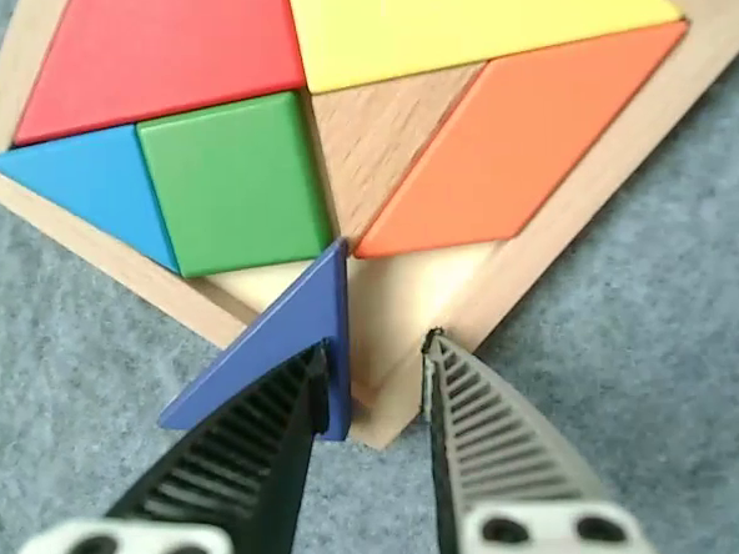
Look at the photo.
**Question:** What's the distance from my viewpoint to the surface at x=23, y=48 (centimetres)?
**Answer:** Maybe 11.8 cm.

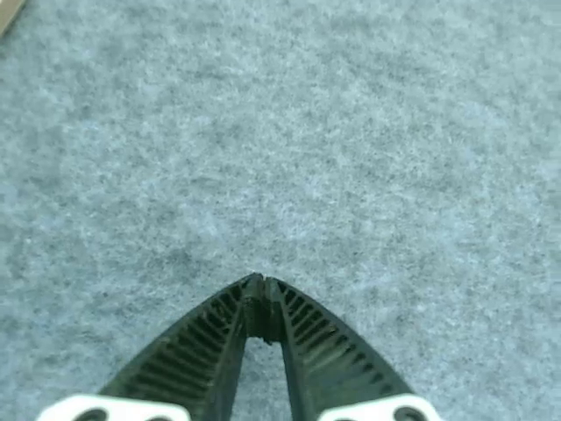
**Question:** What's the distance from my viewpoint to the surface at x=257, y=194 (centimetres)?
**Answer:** Maybe 13.9 cm.

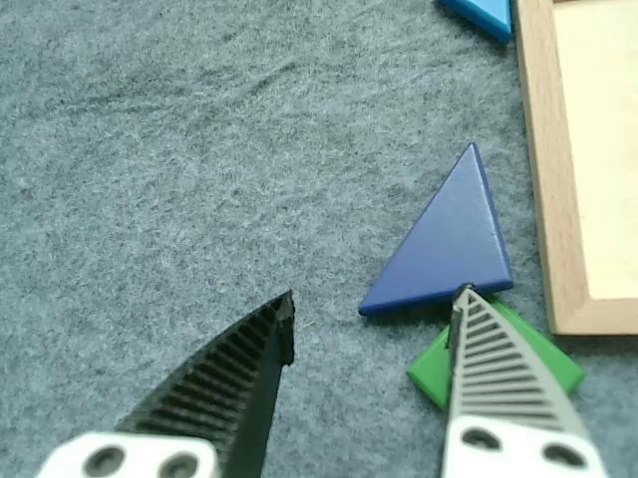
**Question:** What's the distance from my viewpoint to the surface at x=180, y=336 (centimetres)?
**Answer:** Maybe 16.4 cm.

